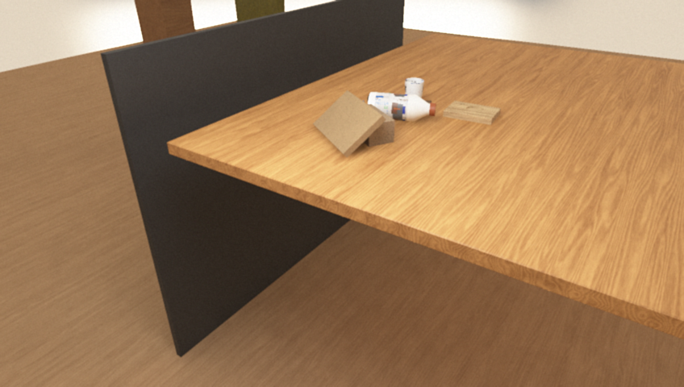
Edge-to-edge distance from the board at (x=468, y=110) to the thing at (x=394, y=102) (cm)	3.6
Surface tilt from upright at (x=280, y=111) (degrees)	90
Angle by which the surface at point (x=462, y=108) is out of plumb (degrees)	89
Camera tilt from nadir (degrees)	60
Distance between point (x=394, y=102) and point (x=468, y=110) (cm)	20.0
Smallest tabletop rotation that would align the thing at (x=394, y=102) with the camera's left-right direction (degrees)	13
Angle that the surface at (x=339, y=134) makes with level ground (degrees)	38
